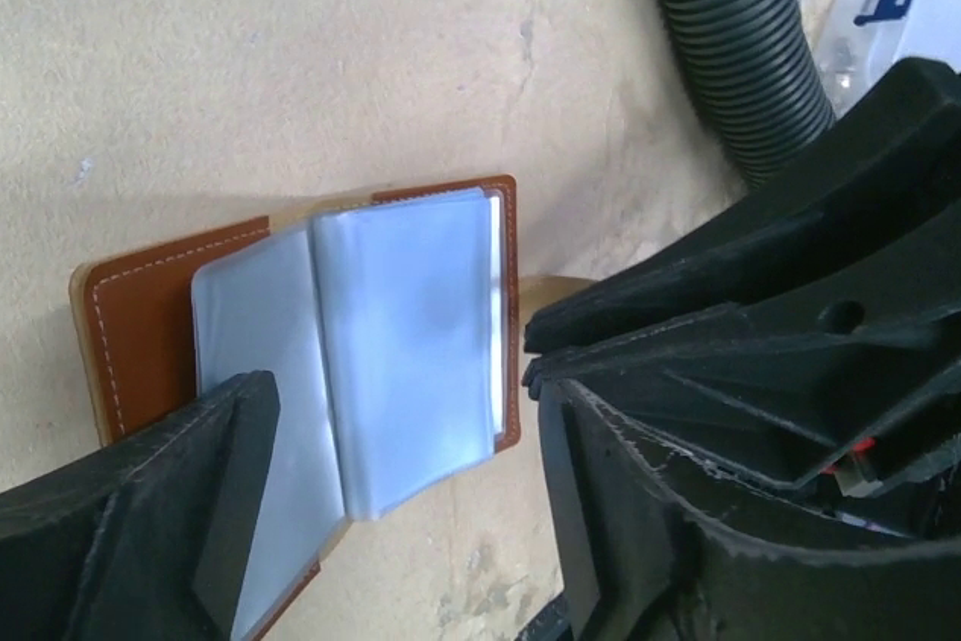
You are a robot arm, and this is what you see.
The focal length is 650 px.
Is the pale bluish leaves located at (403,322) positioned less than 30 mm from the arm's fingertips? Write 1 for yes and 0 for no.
0
